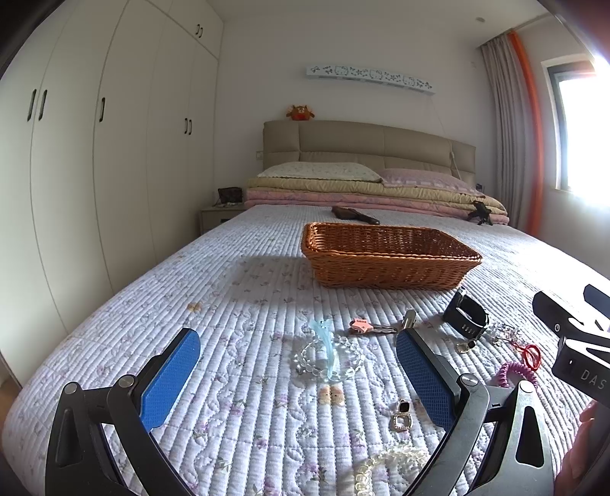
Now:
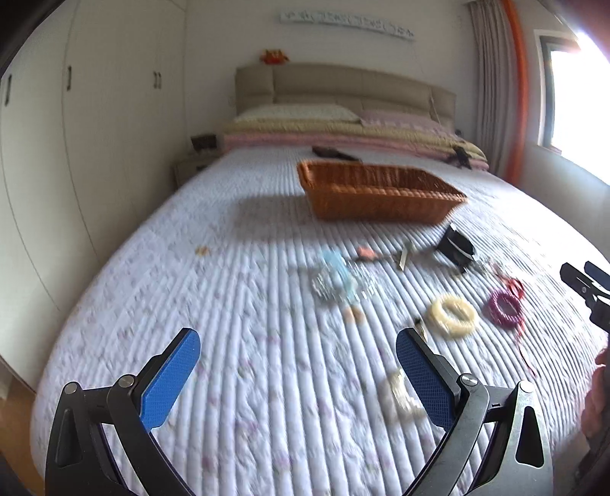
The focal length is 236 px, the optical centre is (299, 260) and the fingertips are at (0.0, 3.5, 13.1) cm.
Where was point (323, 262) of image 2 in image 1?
[312, 332]
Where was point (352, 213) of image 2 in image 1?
[354, 279]
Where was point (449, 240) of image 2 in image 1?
[457, 308]
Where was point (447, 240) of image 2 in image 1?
[455, 308]
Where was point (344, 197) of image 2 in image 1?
[344, 262]
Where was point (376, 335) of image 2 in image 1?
[351, 419]
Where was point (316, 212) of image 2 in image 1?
[317, 277]
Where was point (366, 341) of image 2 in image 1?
[337, 426]
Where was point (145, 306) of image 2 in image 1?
[127, 349]
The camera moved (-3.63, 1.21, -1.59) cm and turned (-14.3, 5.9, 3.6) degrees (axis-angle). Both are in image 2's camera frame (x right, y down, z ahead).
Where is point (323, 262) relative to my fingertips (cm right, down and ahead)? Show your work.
Match in image 1: (312, 332)
Lens distortion: small
Without the rotation = (312, 332) rotated by (14.3, -5.9, -3.6) degrees = (290, 271)
Parallax in x = 290 − 323 = -33 px
Pixels from centre = 290 − 299 = -9 px
Depth = (focal length × move right − pixels from centre × move ahead) ÷ parallax = (236 × (-3.63) − (-9) × (-1.59)) ÷ (-33) = (-856.68 − 14.31) ÷ (-33) = -870.99 ÷ (-33) = 26.4 cm
Right of the camera = (x − centre x) × depth ÷ focal length = (323 − 299) × 26.4 ÷ 236 = 2.7 cm
Down from the camera = (y − centre y) × depth ÷ focal length = (262 − 260) × 26.4 ÷ 236 = 0.2 cm
From the fingertips = (right, down, depth) − fingertips = (2.7, 0.2, 26.4) − (0.0, 3.5, 13.1) = (2.7, -3.3, 13.3) cm
Between the fingers? no
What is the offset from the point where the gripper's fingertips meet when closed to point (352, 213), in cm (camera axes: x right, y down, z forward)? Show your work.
Match in image 1: (354, 279)
Lens distortion: small
Without the rotation = (354, 279) rotated by (14.3, -5.9, -3.6) degrees = (329, 217)
Parallax in x = 329 − 352 = -23 px
Pixels from centre = 329 − 299 = 30 px
Depth = (focal length × move right − pixels from centre × move ahead) ÷ parallax = (236 × (-3.63) − 30 × (-1.59)) ÷ (-23) = (-856.68 − (-47.7)) ÷ (-23) = -808.98 ÷ (-23) = 35.2 cm
Right of the camera ≈ 8.0 cm
Down from the camera ≈ -7.2 cm
From the fingertips = (right, down, depth) − fingertips = (8.0, -7.2, 35.2) − (0.0, 3.5, 13.1) = (8.0, -10.7, 22.1) cm
Between the fingers? no
